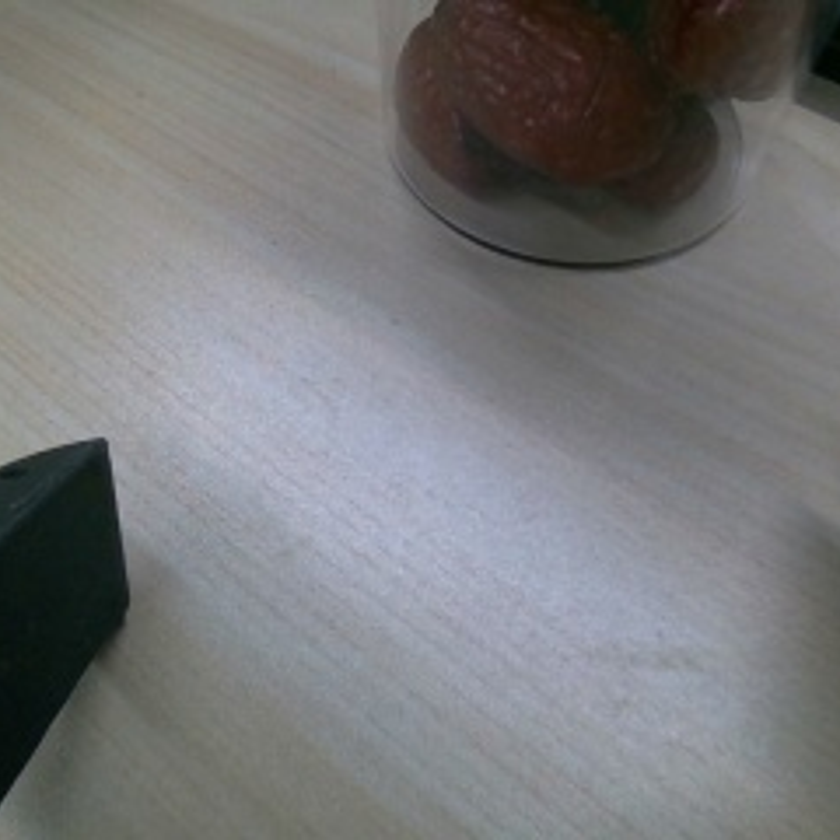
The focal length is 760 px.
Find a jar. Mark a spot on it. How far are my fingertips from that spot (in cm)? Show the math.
Where the fingertips would meet: at (482, 463), depth ≈ 11.2 cm
Jar: at (586, 113), depth ≈ 9.8 cm
Forward = object depth − fingertip depth = 9.8 − 11.2 = -1.4 cm
Right of the fingertips ≈ 1.2 cm
Down from the fingertips ≈ -4.6 cm
Total distance = √(forward² + right² + down²) = √((-1.4)² + 1.2² + (-4.6)²) = 5.0 cm
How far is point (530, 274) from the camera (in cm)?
12.0
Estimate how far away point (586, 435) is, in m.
0.107
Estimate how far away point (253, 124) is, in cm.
13.6
